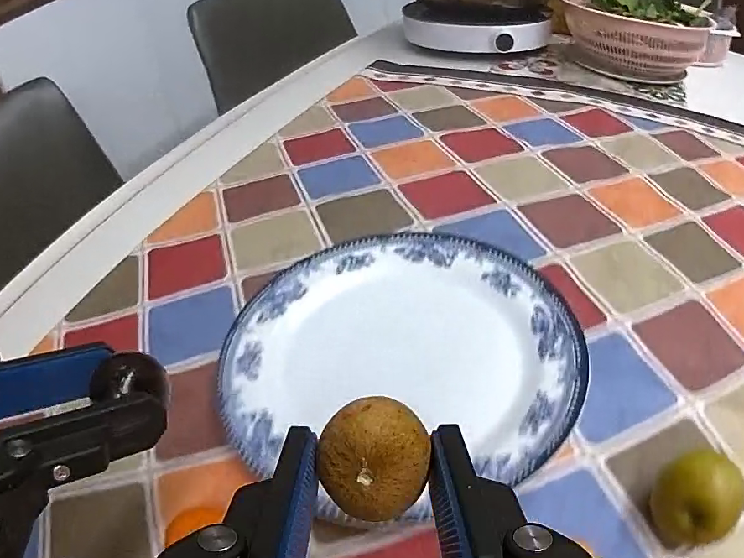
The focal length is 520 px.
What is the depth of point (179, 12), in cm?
103.8
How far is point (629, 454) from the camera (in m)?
0.25
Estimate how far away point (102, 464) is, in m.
0.12
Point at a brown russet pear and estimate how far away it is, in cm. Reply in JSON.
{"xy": [372, 458], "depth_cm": 10.5}
